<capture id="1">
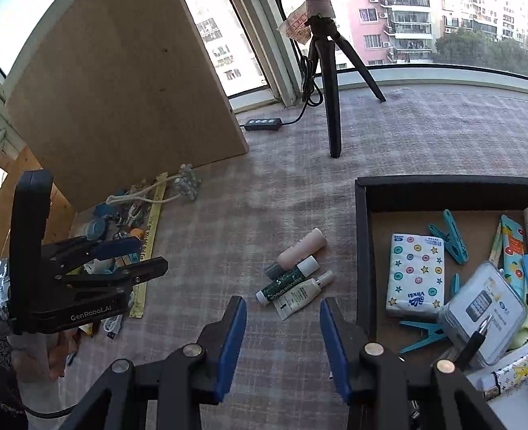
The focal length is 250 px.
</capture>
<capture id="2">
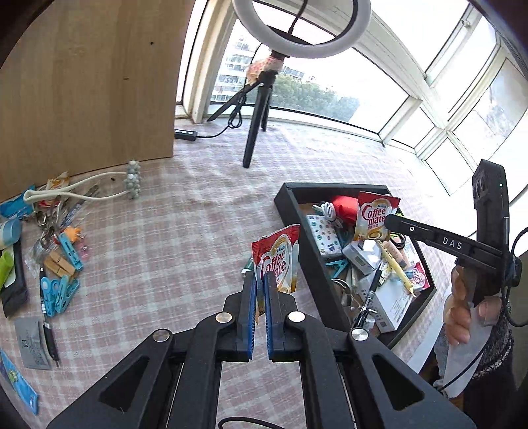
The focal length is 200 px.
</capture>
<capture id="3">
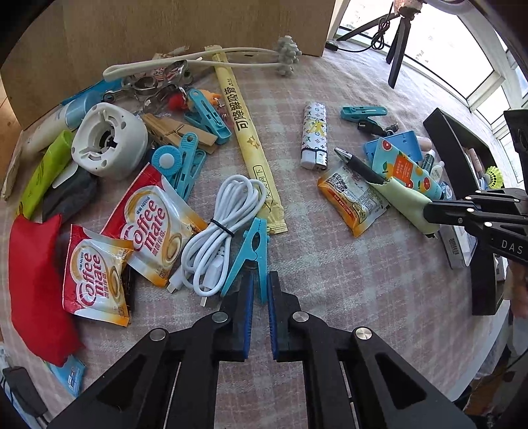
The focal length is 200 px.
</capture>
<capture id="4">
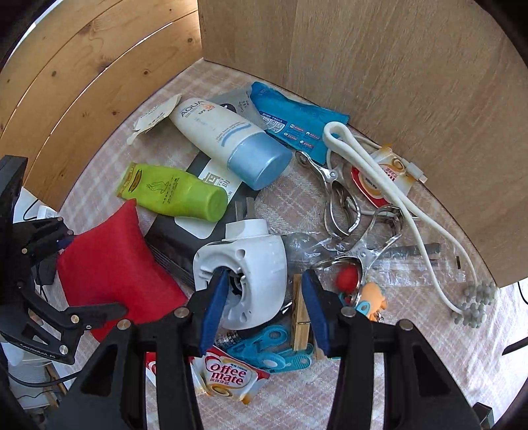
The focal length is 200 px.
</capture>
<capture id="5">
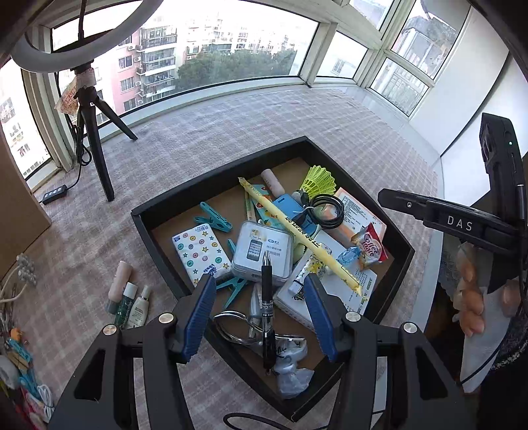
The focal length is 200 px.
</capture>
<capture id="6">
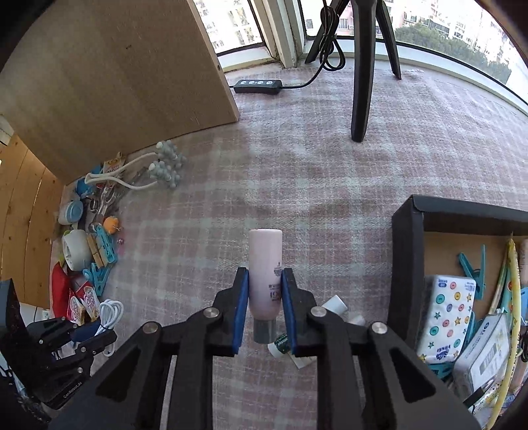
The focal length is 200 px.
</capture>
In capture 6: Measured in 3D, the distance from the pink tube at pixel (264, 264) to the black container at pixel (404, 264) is 4.0 inches.
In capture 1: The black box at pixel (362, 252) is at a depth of 7.6 inches.
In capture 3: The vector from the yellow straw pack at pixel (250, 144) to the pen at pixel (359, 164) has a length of 3.7 inches.
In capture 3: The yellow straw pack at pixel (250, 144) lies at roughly 5.8 inches from the camera.
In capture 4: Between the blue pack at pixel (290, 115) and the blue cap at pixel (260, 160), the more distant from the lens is the blue pack.
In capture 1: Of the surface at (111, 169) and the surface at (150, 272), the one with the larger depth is the surface at (111, 169).
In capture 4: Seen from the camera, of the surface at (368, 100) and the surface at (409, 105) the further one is the surface at (368, 100).
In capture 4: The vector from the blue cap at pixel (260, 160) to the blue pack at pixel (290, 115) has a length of 3.4 inches.
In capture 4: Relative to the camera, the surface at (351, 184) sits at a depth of 6.0 inches.
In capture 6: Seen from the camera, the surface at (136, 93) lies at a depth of 7.3 inches.
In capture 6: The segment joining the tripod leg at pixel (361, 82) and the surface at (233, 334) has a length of 7.9 inches.
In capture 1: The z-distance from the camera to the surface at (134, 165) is 16.9 inches.
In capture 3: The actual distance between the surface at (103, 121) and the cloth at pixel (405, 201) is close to 9.9 inches.
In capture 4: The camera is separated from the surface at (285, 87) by 7.7 inches.
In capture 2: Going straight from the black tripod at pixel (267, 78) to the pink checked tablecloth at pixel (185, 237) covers 11.9 inches.
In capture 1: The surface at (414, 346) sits 6.3 inches from the camera.
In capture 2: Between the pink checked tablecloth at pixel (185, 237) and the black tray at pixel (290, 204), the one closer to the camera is the pink checked tablecloth.
